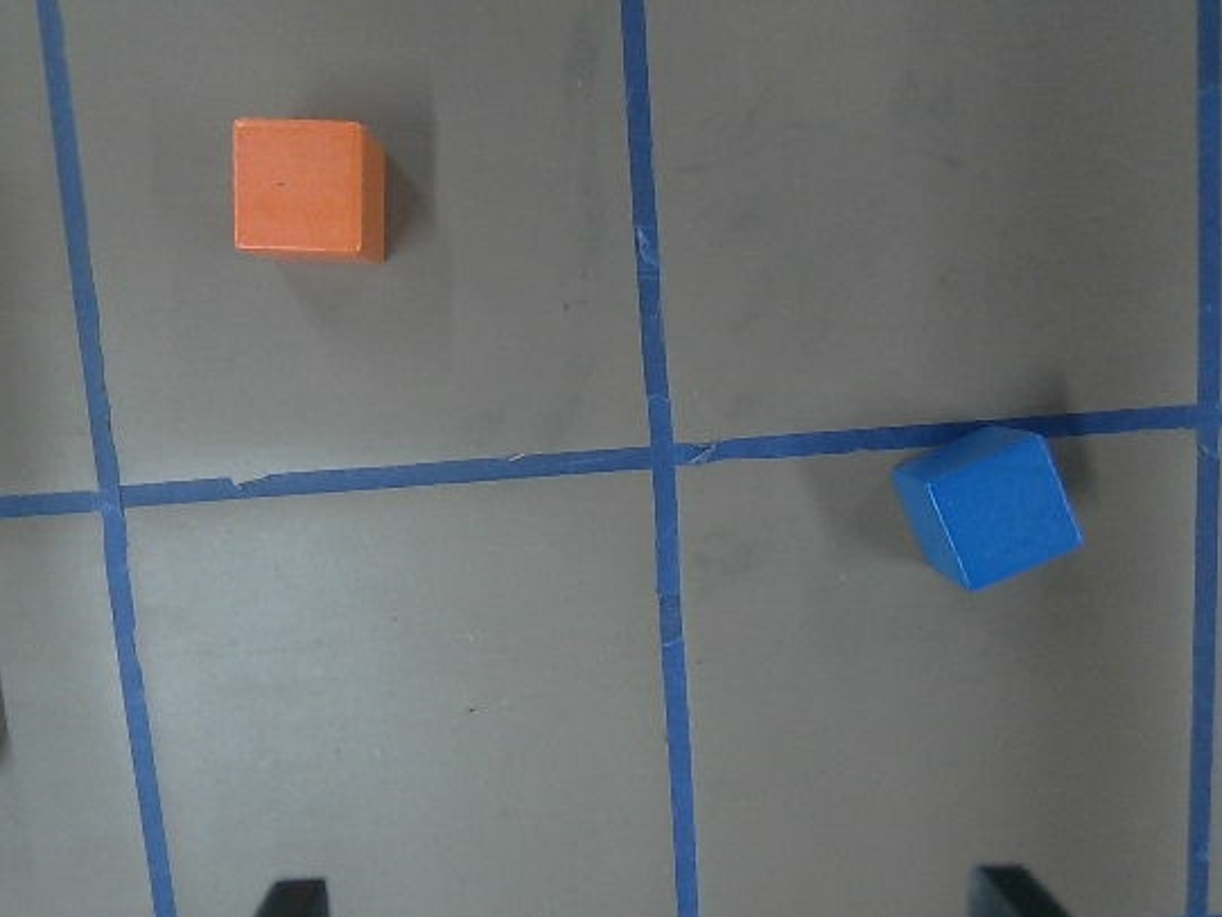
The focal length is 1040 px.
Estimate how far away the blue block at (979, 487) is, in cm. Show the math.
True size ≈ 6.1 cm
Edge pixels: (960, 440), (1016, 573)
Apparent size = √((1016 − 960)² + (573 − 440)²) = 144 px
Depth = focal length × true size / apparent size = 1040 × 6.1 / 144 = 44.1 cm
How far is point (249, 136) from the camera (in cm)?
39.4
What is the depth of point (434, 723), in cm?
47.9
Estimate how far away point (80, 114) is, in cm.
44.1
